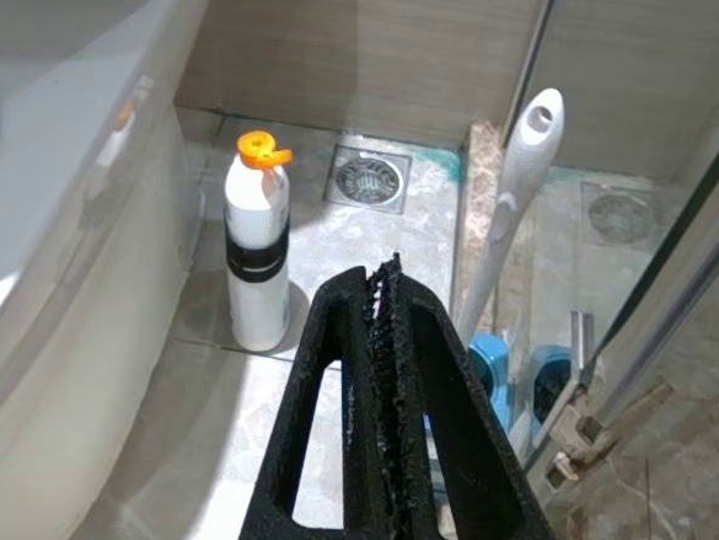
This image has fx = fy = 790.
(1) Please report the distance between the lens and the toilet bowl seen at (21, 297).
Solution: about 393 mm
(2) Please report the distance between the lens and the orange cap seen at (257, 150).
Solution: about 611 mm
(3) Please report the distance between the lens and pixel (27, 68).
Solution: about 471 mm
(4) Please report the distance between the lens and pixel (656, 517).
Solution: about 715 mm
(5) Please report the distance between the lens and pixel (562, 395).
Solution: about 470 mm
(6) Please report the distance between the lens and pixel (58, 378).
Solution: about 569 mm
